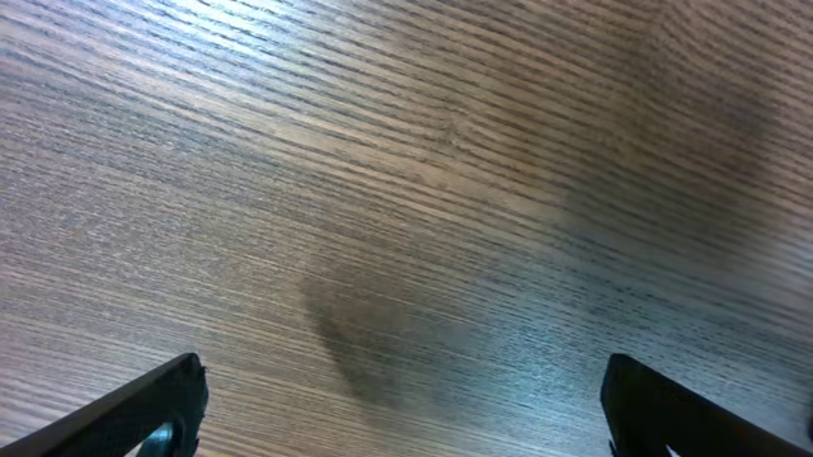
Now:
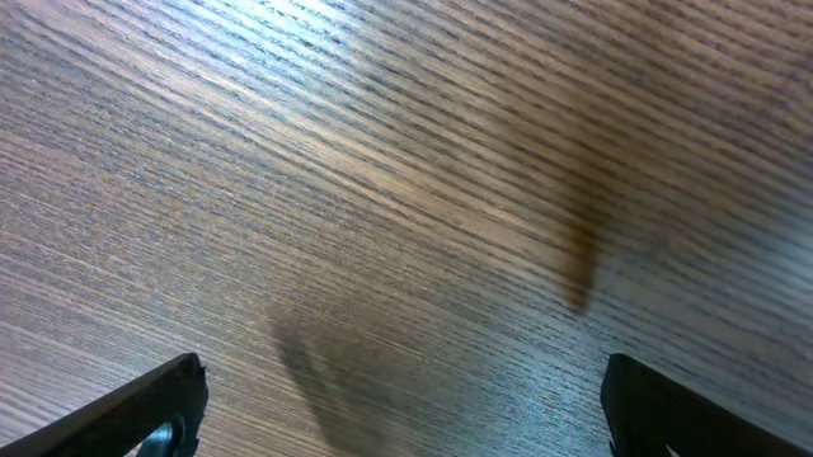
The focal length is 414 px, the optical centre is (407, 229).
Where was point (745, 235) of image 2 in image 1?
[519, 113]
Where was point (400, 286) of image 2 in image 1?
[240, 200]
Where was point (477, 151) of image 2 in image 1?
[272, 62]
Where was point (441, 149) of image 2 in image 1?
[241, 64]
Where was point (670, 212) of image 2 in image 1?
[451, 99]
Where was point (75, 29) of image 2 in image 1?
out of view
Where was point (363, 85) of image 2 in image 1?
[158, 11]
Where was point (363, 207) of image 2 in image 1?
[188, 128]
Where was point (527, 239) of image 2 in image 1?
[337, 140]
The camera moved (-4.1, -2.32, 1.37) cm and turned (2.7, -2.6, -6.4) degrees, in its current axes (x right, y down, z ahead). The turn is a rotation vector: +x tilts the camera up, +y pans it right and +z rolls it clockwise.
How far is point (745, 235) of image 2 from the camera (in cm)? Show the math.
Same point in image 1: (519, 113)
Lens distortion: small
With the camera's turn undone = (519, 113) rotated by (-2.7, 2.6, 6.4) degrees = (549, 146)
Shift in x = 549 - 745 = -196 px
Pixels from centre = 549 - 407 = 142 px
Depth = (focal length × move right - pixels from centre × move ahead) / shift = (414 × (-4.1) - 142 × 1.37) / (-196) = (-1697.4 - 194.54) / (-196) = -1891.94 / (-196) = 9.7 cm
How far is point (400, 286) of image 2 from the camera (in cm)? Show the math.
Same point in image 1: (240, 200)
Lens distortion: small
With the camera's turn undone = (240, 200) rotated by (-2.7, 2.6, 6.4) degrees = (265, 203)
Shift in x = 265 - 400 = -135 px
Pixels from centre = 265 - 407 = -142 px
Depth = (focal length × move right - pixels from centre × move ahead) / shift = (414 × (-4.1) - (-142) × 1.37) / (-135) = (-1697.4 - (-194.54)) / (-135) = -1502.86 / (-135) = 11.1 cm
